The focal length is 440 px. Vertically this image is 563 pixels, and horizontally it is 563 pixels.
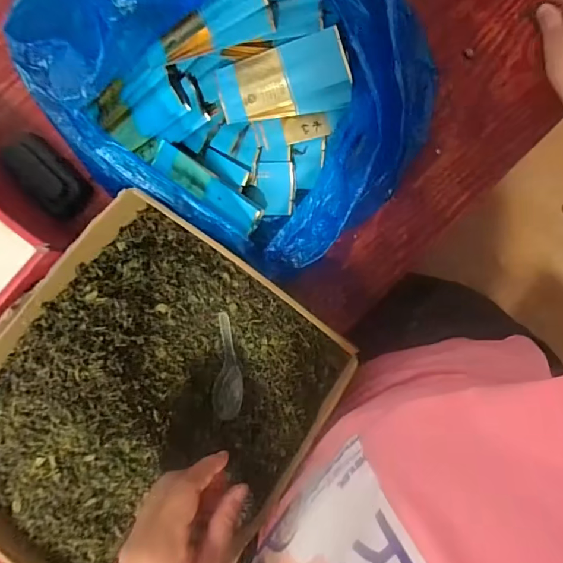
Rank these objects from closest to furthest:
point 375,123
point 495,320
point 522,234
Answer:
point 375,123, point 495,320, point 522,234

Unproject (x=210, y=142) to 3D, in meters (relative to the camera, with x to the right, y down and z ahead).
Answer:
(-0.072, -0.147, 0.468)

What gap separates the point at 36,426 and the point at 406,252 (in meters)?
0.376

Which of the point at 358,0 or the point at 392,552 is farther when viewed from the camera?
the point at 358,0

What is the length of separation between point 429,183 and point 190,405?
34.1 cm

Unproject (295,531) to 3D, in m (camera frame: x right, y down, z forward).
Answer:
(0.010, 0.152, 0.285)

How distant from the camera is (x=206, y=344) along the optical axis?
46.4cm

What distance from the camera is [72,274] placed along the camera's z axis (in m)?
0.461

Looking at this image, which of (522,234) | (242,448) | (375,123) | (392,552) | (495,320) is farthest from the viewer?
(522,234)

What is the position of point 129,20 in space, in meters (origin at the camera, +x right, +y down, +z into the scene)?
(-0.123, -0.215, 0.368)

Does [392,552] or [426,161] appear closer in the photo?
[392,552]

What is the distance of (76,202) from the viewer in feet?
1.641

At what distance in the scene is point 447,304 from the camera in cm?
53.3

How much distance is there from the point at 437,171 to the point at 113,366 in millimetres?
375

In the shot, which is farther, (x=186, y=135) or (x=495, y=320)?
(x=495, y=320)

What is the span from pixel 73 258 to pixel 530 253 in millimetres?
921

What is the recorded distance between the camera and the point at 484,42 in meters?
0.469

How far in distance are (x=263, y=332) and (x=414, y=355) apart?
15.9 centimetres

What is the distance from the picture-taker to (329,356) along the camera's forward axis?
44.6 centimetres

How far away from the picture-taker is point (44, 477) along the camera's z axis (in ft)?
1.336

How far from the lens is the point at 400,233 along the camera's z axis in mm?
474

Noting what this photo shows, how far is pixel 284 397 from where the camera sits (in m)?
0.428

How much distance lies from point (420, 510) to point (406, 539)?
1.5cm
